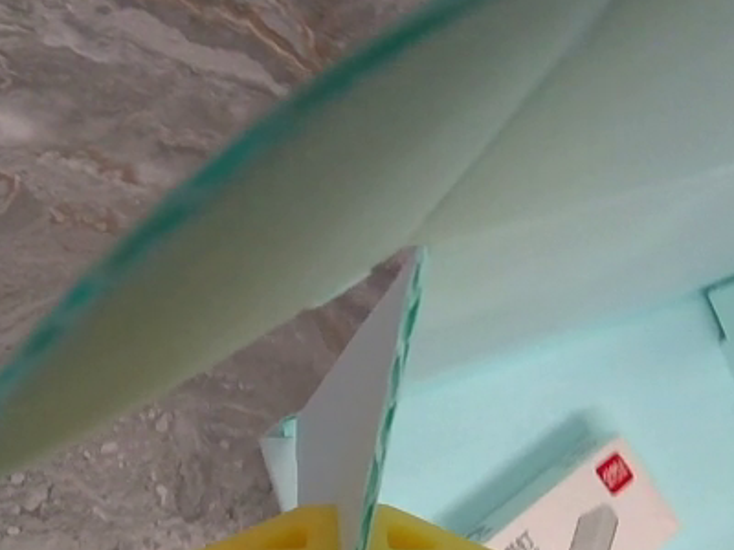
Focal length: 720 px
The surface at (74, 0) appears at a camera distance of 244 mm.
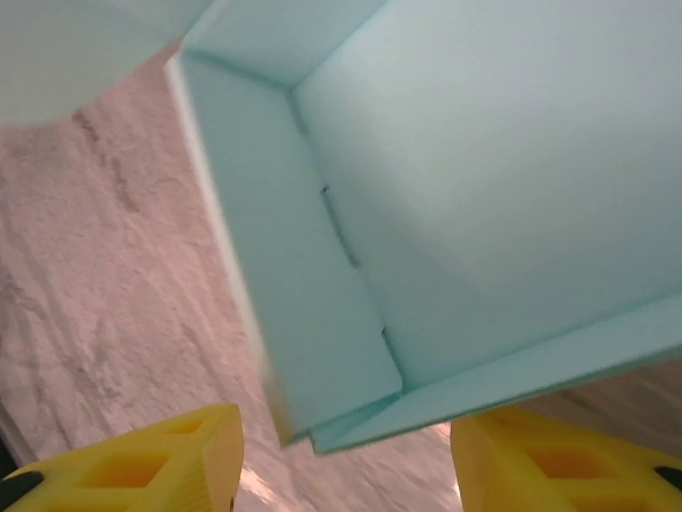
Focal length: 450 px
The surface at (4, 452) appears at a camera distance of 294 mm.
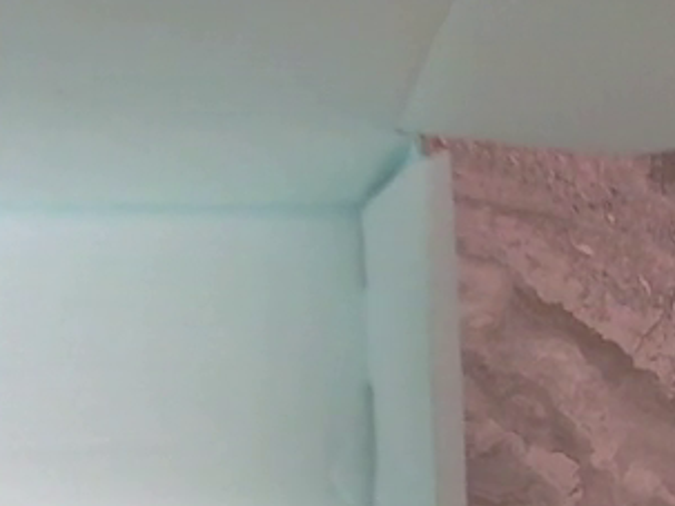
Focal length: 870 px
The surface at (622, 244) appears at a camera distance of 184 mm.
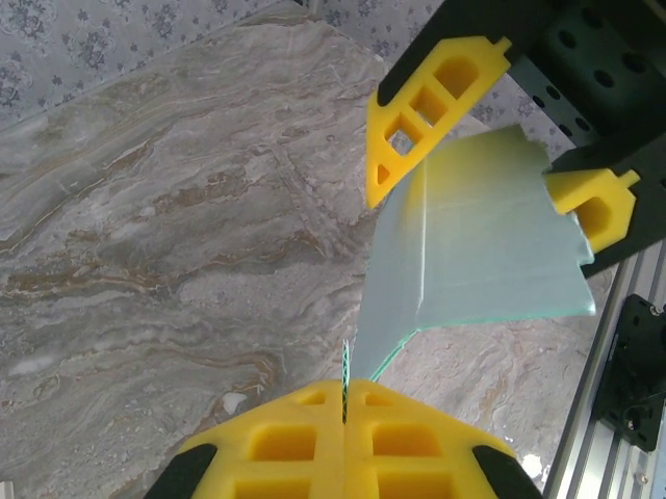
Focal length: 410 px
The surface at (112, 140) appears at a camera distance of 503 mm.
